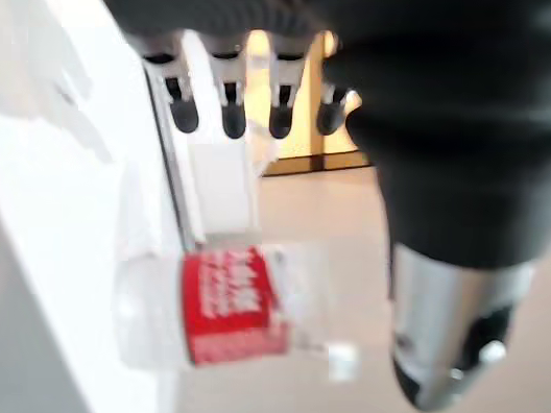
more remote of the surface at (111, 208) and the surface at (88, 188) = The surface at (111, 208)
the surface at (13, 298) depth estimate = 0.093 m
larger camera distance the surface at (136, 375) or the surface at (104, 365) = The surface at (136, 375)
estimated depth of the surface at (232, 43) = 0.122 m
